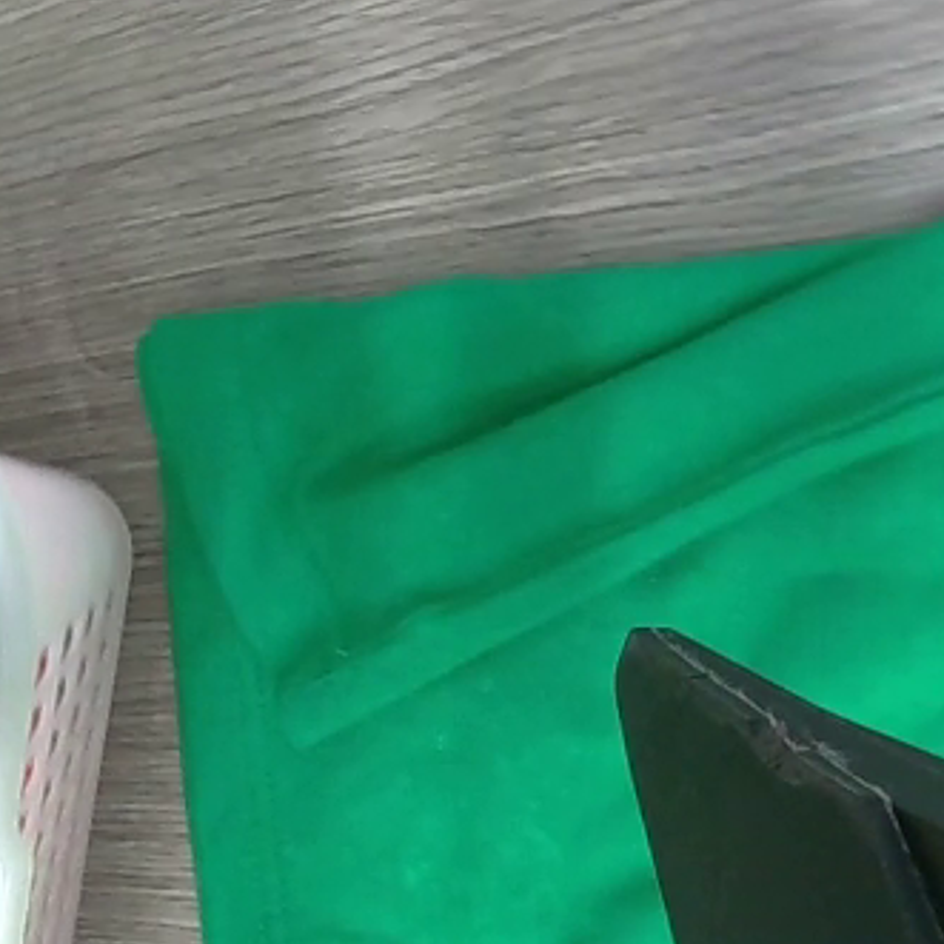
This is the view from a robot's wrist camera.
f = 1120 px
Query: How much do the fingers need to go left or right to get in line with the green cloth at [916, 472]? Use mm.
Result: 108mm to the right
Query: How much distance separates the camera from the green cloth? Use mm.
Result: About 194mm
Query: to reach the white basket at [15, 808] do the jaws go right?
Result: Nope
